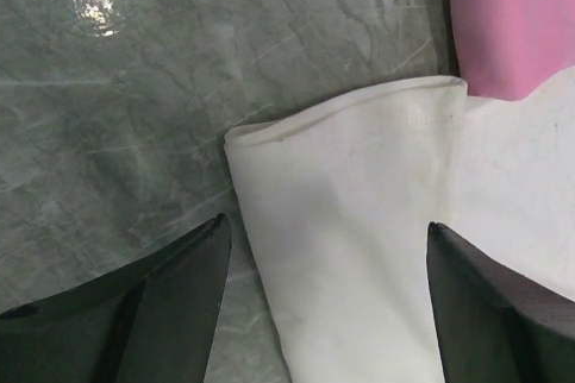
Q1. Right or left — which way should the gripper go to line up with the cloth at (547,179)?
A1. right

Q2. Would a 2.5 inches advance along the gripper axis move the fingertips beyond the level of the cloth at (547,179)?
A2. nope

